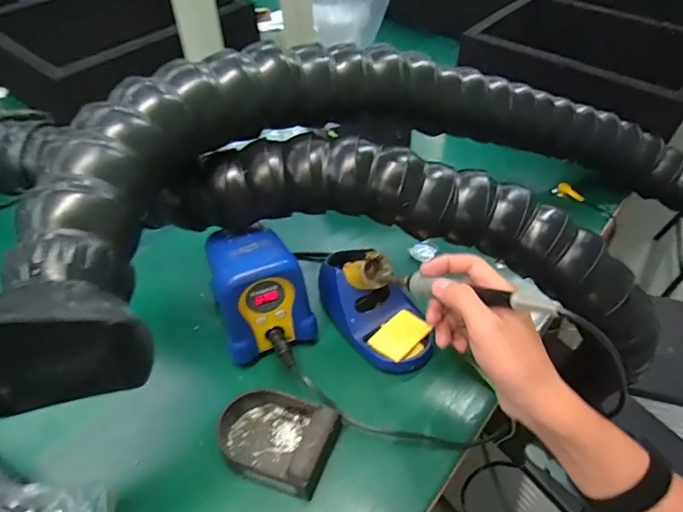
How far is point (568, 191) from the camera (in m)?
0.710
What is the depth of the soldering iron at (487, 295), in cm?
39.2
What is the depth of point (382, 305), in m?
0.465
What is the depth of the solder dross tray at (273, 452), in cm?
42.9
